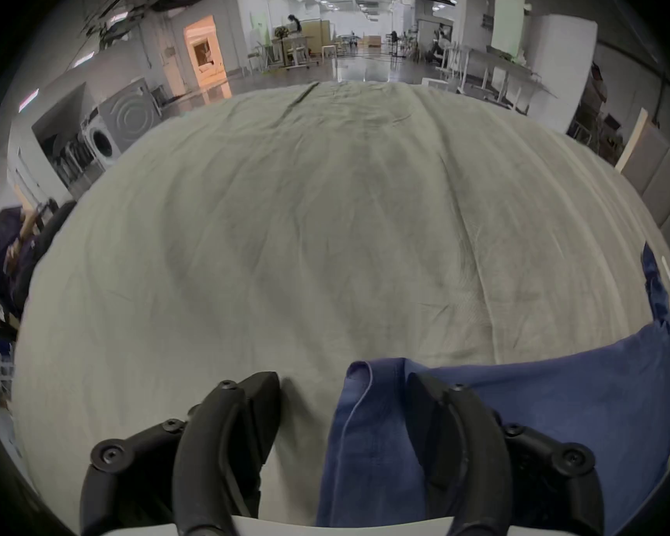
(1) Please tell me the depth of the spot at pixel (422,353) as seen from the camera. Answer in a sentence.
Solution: From where the picture was taken, the spot at pixel (422,353) is about 0.097 m away.
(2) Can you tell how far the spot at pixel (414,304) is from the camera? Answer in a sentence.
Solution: The spot at pixel (414,304) is at a depth of 0.111 m.
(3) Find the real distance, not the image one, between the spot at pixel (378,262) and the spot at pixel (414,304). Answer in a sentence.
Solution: Measured point to point, the spot at pixel (378,262) and the spot at pixel (414,304) are 0.032 m apart.
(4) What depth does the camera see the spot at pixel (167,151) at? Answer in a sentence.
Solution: From the look of it, the spot at pixel (167,151) is 0.288 m from the camera.
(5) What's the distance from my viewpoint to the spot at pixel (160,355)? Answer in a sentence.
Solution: The spot at pixel (160,355) lies at roughly 0.104 m from the camera.
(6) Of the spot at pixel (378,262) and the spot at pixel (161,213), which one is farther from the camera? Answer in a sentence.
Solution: Of the spot at pixel (161,213) and the spot at pixel (378,262), the camera is farther from the spot at pixel (161,213).
